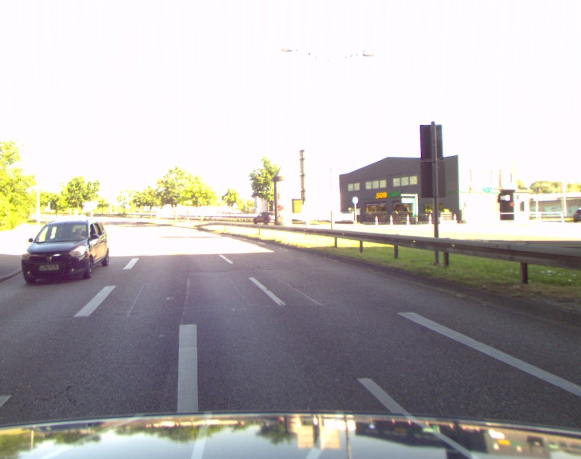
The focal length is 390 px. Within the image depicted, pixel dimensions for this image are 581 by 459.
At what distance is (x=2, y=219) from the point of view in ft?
131

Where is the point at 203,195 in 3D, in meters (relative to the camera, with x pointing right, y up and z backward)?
(-11.63, 4.44, -49.51)

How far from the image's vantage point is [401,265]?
37.2ft

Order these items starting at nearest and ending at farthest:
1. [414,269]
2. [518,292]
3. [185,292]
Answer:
[518,292], [185,292], [414,269]

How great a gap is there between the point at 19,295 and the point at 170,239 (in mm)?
20036

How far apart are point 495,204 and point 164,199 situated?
4499cm

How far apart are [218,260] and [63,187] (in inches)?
2196

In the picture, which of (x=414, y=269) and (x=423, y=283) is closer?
(x=423, y=283)

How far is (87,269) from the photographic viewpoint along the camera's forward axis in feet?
30.9

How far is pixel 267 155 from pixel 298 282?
47.4 m

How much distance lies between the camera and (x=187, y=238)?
27928 millimetres

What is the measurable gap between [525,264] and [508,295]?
604 millimetres

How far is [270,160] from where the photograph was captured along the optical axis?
5479cm

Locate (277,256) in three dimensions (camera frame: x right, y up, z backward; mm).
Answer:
(-648, -1024, -15145)

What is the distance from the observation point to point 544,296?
24.4ft

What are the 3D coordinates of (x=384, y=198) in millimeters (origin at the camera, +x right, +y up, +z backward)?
(11189, 4128, -53447)

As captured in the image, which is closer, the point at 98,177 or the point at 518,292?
the point at 518,292

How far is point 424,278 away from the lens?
9.04 meters

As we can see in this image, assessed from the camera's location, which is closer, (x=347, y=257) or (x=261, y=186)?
(x=347, y=257)

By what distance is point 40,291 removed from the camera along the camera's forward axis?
8.56m

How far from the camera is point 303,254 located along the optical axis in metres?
15.7

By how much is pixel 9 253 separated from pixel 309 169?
58.6 feet

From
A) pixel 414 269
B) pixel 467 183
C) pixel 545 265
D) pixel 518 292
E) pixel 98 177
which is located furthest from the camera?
pixel 98 177
